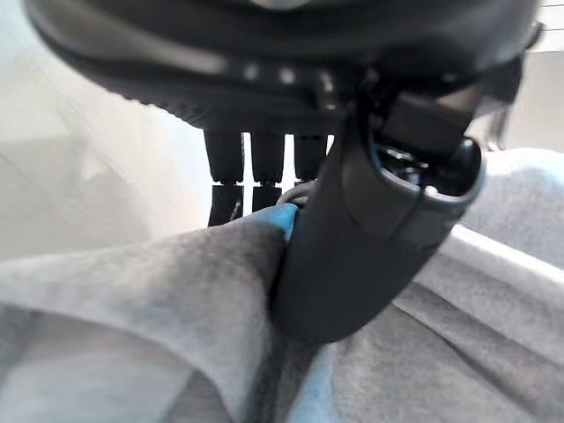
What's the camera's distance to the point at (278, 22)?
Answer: Roughly 4.3cm from the viewpoint.
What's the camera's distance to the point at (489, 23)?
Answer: Roughly 4.3cm from the viewpoint.
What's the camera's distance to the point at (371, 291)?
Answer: Roughly 6.5cm from the viewpoint.
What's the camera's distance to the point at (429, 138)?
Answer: Roughly 5.3cm from the viewpoint.
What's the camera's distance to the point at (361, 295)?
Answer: Roughly 6.6cm from the viewpoint.
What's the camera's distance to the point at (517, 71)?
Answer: Roughly 5.1cm from the viewpoint.
